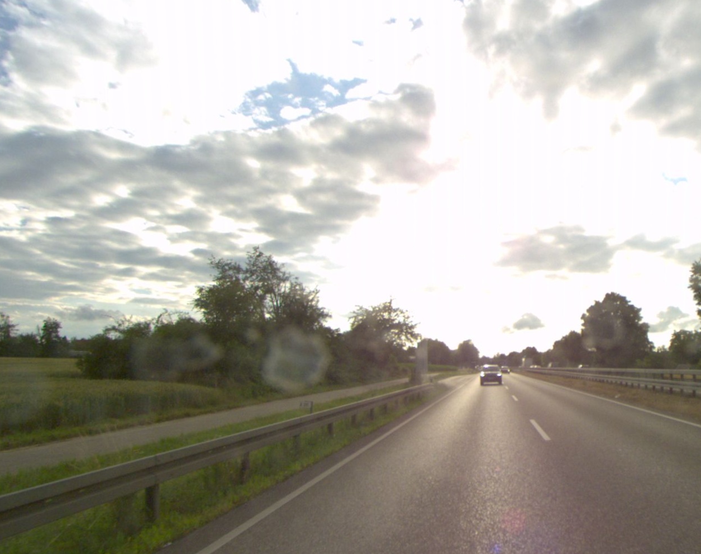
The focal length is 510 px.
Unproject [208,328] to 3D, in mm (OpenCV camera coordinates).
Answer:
(-7213, 3013, 30439)

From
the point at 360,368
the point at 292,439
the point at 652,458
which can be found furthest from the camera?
the point at 360,368

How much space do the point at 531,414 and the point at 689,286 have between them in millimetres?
31628

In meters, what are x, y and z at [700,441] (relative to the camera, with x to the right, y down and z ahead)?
(6.72, 3.07, 8.21)

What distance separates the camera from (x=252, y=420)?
1919 cm

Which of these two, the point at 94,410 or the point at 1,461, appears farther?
the point at 94,410

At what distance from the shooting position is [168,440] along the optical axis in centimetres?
1481

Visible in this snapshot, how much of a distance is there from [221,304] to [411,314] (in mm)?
39575

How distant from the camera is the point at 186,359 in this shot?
2965cm

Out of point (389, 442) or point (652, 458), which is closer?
point (652, 458)

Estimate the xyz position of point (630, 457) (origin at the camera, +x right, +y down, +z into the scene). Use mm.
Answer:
(4659, 2961, 7395)

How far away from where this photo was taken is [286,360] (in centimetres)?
3389

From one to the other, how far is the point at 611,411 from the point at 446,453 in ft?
27.6

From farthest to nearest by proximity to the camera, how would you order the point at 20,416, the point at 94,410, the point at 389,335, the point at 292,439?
1. the point at 389,335
2. the point at 94,410
3. the point at 20,416
4. the point at 292,439

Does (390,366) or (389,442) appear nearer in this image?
(389,442)

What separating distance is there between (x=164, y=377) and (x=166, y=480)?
2343cm

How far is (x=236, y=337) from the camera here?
3220cm

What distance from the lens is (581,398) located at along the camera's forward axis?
20.3 meters

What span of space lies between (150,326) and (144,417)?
11.7 m

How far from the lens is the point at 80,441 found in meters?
15.3

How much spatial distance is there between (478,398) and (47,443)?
1658 centimetres

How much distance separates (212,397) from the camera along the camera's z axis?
23.6 metres

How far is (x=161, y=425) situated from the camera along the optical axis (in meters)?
18.3
